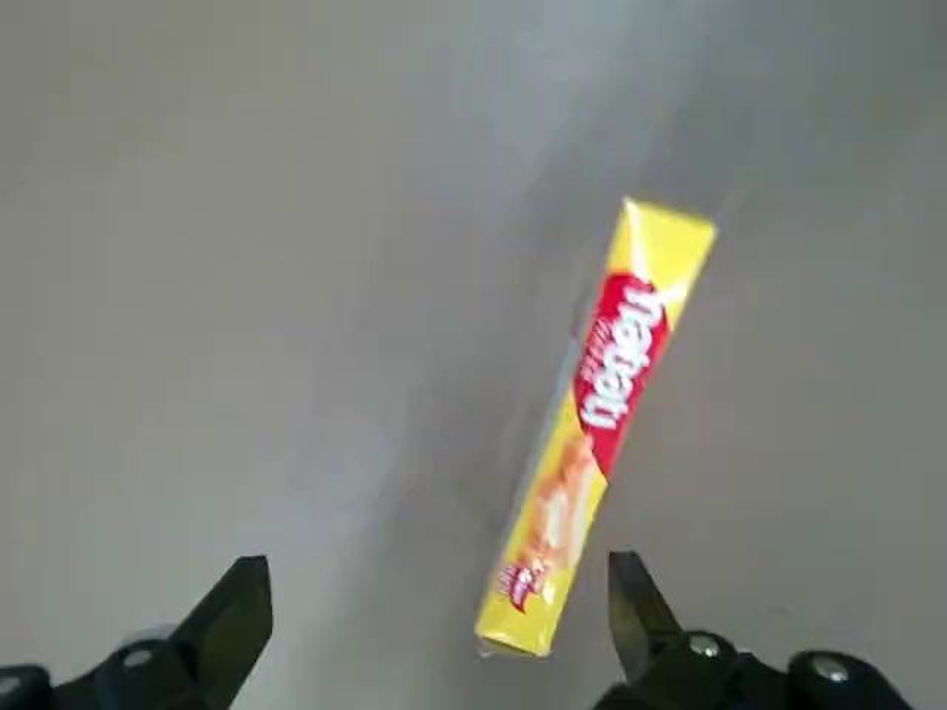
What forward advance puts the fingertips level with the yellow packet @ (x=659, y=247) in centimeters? About 6.6 cm.
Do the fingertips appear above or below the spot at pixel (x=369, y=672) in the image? Above.
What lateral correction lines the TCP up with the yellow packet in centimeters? 7.6 cm to the right.
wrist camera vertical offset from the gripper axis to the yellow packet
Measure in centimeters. 8.8 cm up.
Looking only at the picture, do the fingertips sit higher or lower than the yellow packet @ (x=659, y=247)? Lower.
